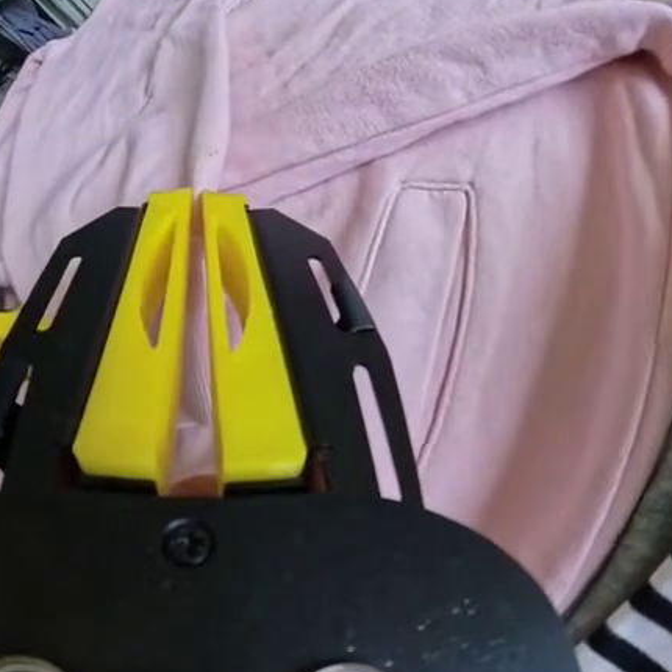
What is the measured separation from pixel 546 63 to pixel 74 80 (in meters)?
0.401

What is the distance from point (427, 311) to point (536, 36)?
155 millimetres

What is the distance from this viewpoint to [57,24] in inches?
53.11

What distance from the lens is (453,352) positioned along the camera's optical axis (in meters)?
0.189

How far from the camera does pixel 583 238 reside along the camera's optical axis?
184 mm

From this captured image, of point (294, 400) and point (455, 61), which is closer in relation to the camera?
point (294, 400)

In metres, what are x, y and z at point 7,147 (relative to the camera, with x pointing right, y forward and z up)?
(-0.301, 0.304, 0.164)

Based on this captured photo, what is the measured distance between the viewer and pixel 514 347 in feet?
0.607

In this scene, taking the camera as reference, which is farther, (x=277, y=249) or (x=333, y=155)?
(x=333, y=155)

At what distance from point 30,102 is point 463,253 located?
0.421m

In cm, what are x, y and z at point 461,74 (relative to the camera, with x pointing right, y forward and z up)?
(7.3, 20.3, 12.7)

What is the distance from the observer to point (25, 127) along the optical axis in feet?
0.998

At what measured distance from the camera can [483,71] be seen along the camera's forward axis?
201mm

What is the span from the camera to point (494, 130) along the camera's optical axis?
20.2 cm

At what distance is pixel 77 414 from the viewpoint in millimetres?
63

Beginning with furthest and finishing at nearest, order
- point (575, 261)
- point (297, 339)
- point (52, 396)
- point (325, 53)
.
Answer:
1. point (325, 53)
2. point (575, 261)
3. point (297, 339)
4. point (52, 396)

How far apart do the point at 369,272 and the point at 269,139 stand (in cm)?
9.8

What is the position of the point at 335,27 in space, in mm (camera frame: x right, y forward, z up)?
(11, 251, 201)

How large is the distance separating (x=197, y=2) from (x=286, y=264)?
0.353 meters

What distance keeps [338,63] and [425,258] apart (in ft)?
0.470

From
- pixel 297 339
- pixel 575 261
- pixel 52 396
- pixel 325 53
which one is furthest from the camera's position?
pixel 325 53

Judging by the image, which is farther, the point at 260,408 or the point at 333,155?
the point at 333,155

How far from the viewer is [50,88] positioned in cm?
32.6
